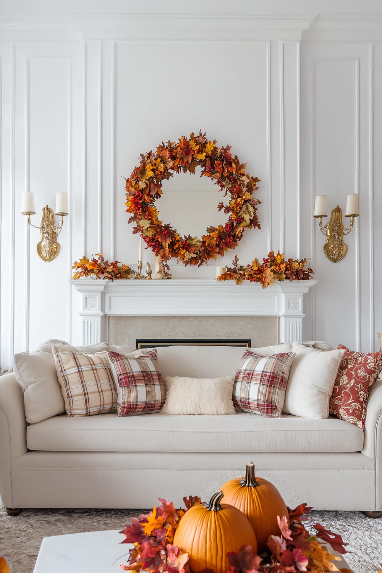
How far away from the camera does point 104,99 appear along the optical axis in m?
3.97

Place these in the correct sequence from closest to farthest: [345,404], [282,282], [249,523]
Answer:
1. [249,523]
2. [345,404]
3. [282,282]

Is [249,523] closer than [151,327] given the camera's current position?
Yes

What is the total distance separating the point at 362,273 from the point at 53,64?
3.54 meters

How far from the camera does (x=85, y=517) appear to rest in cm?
207

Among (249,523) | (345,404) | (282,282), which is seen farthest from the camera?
(282,282)

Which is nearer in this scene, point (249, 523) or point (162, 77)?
point (249, 523)

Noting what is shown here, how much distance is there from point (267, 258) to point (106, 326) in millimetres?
1592

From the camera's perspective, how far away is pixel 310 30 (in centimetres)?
407

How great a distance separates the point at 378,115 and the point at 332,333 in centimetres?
212

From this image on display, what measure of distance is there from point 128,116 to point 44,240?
1.39 metres

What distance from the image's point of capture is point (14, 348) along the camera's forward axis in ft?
13.5

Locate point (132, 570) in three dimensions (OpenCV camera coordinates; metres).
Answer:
(-0.14, 0.69, 1.06)

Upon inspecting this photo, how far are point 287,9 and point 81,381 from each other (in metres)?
3.64

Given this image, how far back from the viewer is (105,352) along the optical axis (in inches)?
99.5

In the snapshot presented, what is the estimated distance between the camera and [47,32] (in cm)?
410

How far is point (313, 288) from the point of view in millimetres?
4059

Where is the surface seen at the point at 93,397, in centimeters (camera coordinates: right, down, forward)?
(-52, 59, 230)

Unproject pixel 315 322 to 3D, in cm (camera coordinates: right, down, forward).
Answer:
(117, 34, 406)

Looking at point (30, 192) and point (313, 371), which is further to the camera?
point (30, 192)

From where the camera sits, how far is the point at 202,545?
992mm

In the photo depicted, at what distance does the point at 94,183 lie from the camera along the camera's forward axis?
3998 mm

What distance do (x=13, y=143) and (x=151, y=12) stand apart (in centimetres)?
174
